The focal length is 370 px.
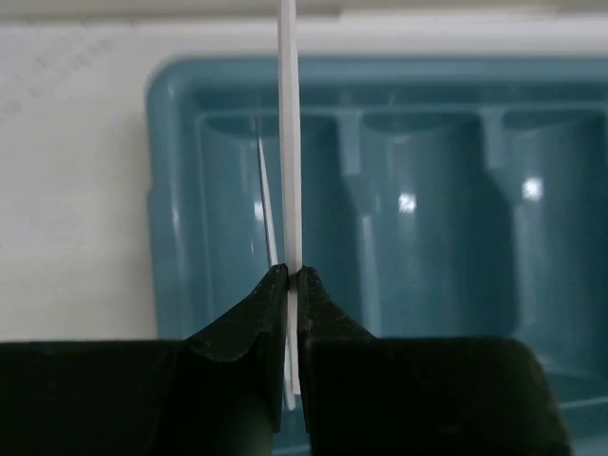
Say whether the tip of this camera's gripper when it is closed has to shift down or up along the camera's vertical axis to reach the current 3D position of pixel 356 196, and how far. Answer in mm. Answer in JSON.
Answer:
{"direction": "up", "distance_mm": 44}

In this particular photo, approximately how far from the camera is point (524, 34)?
1.232 feet

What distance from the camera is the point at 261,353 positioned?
0.264ft

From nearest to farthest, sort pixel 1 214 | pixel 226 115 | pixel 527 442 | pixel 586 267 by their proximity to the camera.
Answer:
pixel 527 442 < pixel 226 115 < pixel 1 214 < pixel 586 267

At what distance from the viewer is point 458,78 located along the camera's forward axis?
0.859 feet

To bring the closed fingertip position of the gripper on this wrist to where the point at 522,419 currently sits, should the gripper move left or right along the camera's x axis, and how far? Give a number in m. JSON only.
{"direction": "right", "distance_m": 0.023}

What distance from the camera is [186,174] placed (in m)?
0.239

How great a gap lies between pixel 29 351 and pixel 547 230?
40.5 cm

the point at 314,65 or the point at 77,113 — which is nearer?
the point at 314,65

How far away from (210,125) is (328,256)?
0.459 ft

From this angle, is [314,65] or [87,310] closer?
[314,65]

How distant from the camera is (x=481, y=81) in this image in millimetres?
266

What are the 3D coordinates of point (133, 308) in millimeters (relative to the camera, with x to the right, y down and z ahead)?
(-147, 63, 313)

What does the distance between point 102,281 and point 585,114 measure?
44.4cm

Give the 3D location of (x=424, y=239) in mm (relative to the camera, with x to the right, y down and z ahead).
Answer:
(107, 6, 339)

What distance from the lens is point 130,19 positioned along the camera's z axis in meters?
0.311

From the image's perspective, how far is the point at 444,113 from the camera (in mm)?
303

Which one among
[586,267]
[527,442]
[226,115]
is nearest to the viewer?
[527,442]

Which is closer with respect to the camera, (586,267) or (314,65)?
(314,65)

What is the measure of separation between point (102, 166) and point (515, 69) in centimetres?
33.6

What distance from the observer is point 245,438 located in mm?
73

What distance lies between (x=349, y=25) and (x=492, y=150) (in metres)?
0.176

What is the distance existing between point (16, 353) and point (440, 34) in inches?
16.47

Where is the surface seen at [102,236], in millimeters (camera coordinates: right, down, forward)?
(-173, 2, 311)

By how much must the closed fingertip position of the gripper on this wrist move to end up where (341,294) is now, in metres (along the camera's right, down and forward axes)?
(0.033, 0.032, 0.147)

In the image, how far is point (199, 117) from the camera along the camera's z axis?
25.5 cm

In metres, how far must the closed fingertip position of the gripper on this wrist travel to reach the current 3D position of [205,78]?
0.155
